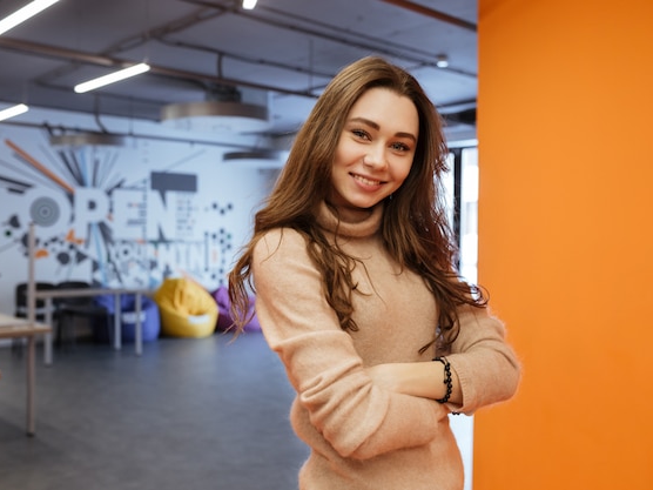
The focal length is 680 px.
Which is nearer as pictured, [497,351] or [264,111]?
[497,351]

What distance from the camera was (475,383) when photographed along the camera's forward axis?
129cm

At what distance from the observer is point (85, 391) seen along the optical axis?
21.7ft

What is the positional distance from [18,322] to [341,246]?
4.69m

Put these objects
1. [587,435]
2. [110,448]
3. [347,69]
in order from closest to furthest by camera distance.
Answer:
[347,69] < [587,435] < [110,448]

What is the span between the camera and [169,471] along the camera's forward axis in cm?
443

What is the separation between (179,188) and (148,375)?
5.02m

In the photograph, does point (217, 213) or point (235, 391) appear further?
point (217, 213)

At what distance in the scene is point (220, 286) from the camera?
12.1 meters

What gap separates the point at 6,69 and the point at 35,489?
5820 millimetres

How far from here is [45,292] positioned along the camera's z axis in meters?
8.29

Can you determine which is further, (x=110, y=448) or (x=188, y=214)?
(x=188, y=214)

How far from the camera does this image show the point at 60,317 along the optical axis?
969 cm

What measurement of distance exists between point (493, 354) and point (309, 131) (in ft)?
1.89

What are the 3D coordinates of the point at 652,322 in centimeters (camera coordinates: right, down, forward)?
(114, 27, 238)

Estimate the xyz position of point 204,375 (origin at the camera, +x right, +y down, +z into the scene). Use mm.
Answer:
(-1333, 1430, 7457)

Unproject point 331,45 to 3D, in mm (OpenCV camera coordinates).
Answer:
(56, -2109, 7184)

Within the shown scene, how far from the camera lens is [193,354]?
883cm

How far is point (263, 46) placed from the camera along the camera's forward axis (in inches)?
287

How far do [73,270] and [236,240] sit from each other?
3.22 metres

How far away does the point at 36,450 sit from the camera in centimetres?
484

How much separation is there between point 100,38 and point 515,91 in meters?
5.35

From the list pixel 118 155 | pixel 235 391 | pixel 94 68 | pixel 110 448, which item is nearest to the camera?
pixel 110 448
